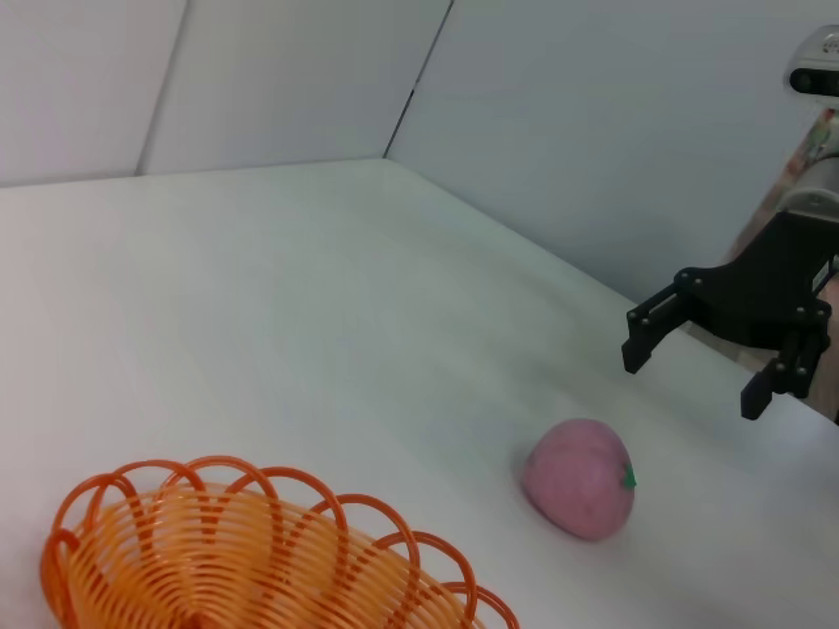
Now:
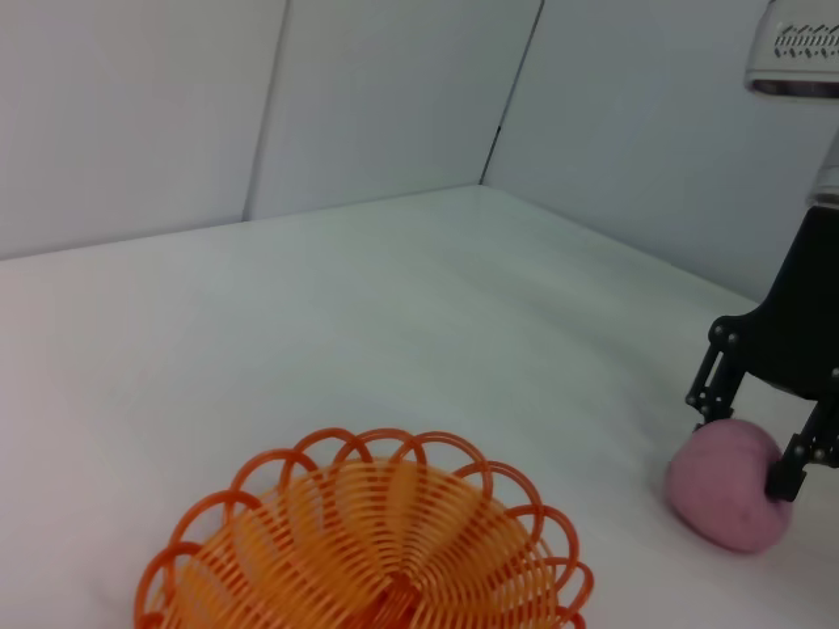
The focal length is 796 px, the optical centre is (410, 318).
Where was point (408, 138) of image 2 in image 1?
[315, 106]
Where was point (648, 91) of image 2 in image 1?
[552, 87]
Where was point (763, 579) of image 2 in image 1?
[601, 567]
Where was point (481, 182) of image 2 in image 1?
[385, 156]
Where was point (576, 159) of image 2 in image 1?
[478, 145]
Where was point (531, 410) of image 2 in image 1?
[409, 395]
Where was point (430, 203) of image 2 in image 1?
[332, 174]
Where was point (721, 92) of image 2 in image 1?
[618, 98]
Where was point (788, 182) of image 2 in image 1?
[669, 192]
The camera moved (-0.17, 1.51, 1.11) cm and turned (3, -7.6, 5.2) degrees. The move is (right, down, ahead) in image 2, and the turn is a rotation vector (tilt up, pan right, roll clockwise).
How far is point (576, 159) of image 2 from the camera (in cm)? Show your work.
In image 1: (478, 145)
Lens distortion: small
Corrected for the turn = (478, 145) rotated by (-3, 7.6, -5.2) degrees = (570, 175)
Parallax in y = 175 − 159 = 16 px
Pixels from centre = 175 − 318 = -143 px
Depth = (focal length × move down − pixels from centre × move ahead) / parallax = (796 × 1.51 − (-143) × 1.11) / 16 = (1201.96 − (-158.73)) / 16 = 1360.69 / 16 = 85.0 cm
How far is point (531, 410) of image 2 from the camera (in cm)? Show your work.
In image 1: (409, 395)
Lens distortion: small
Corrected for the turn = (409, 395) rotated by (-3, 7.6, -5.2) degrees = (524, 433)
Parallax in y = 433 − 410 = 23 px
Pixels from centre = 433 − 318 = 115 px
Depth = (focal length × move down − pixels from centre × move ahead) / parallax = (796 × 1.51 − 115 × 1.11) / 23 = (1201.96 − 127.65) / 23 = 1074.31 / 23 = 46.7 cm
